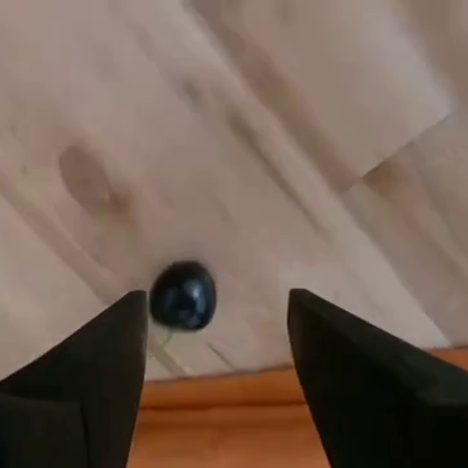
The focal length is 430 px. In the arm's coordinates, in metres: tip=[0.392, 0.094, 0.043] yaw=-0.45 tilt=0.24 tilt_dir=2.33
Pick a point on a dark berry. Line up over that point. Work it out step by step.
Dark berry: pixel (182, 298)
Spot straight below the gripper: (242, 250)
Offset right in the picture ≈ -0.019 m
Offset up in the picture ≈ -0.015 m
Picture right, in the arm's axes = (cos(yaw), sin(yaw)) = (cos(-0.45), sin(-0.45)) = (0.900, -0.435)
Picture up, in the arm's axes = (-sin(yaw), cos(yaw)) = (0.435, 0.900)
Move = offset right · picture right + offset up · picture up = -0.019 · (0.900, -0.435) + (-0.015) · (0.435, 0.900) = (-0.024, -0.005) m
Goal = tip + move = (0.392, 0.094) + (-0.024, -0.005) = (0.368, 0.089) m
Distance to move = √((-0.024)² + (-0.005)²) = 0.025 m
Lined up already (within 0.02 m)? 0.025 ≥ 0.02, so no
